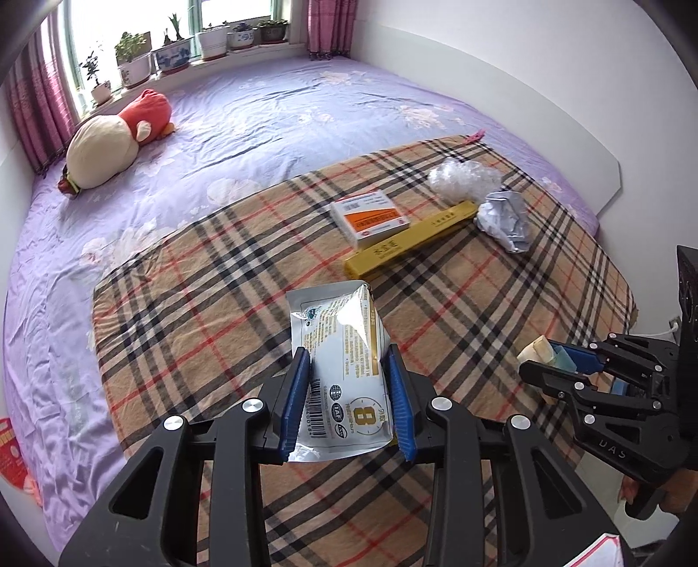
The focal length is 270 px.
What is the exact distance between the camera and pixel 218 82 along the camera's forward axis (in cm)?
102.1

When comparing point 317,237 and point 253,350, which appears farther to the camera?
point 317,237

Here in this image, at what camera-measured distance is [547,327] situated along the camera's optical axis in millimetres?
189

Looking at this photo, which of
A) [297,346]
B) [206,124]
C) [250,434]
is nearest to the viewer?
[250,434]

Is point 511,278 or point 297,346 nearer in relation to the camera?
point 297,346

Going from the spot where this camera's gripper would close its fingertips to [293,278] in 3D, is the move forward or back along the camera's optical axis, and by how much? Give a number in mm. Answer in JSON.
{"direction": "forward", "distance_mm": 67}

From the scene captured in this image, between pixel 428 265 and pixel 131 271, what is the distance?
0.876 ft

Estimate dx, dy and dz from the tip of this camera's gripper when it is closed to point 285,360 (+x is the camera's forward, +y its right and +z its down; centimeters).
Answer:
(3.4, -3.9, 1.2)

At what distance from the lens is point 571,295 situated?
0.211 meters

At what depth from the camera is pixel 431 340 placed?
17.9 centimetres

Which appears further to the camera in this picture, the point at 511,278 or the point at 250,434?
the point at 511,278

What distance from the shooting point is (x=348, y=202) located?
0.729 feet

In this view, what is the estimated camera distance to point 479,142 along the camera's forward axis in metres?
0.364

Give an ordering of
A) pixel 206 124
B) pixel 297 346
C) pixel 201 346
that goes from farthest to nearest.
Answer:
pixel 206 124, pixel 201 346, pixel 297 346

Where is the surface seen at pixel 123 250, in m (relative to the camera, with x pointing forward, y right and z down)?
(0.470, -0.535, -0.088)

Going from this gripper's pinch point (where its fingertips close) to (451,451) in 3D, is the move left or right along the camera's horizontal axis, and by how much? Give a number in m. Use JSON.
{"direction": "right", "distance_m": 0.027}

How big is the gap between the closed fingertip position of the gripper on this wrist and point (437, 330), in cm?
8.3

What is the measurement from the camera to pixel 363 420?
9.7 centimetres

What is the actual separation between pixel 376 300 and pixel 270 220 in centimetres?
11.9

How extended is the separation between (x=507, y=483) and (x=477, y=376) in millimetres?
129

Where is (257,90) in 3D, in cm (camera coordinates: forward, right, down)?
(98.8, -43.8, -95.9)

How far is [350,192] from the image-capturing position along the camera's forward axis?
0.255 m

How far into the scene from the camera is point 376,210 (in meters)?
0.218

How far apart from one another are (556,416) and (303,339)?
0.206 m

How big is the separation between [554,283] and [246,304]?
0.286m

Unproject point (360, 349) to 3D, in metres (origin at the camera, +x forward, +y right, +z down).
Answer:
(0.114, 0.006, 0.027)

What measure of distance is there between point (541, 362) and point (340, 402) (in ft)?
0.470
